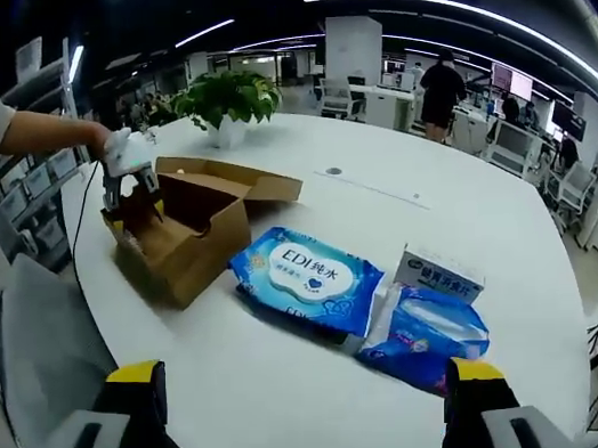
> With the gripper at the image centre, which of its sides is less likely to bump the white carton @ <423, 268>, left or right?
left
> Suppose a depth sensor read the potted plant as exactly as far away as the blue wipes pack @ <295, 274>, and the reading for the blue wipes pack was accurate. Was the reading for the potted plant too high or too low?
too low
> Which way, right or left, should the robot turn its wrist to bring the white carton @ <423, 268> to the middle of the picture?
right
